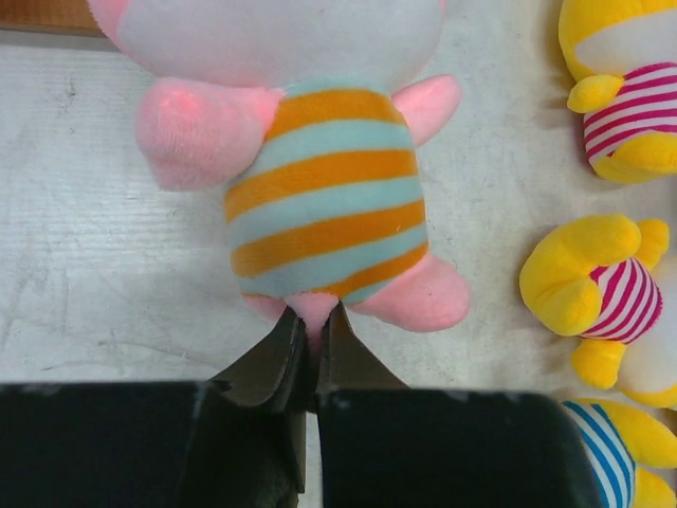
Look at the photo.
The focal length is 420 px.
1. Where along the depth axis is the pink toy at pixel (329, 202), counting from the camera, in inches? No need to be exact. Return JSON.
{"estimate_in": 5}
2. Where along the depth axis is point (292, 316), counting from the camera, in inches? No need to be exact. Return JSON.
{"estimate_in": 5}
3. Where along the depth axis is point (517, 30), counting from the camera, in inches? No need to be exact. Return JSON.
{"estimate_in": 13}
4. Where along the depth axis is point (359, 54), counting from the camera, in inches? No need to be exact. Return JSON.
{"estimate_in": 5}
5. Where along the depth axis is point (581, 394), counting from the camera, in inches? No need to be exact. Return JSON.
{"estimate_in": 14}
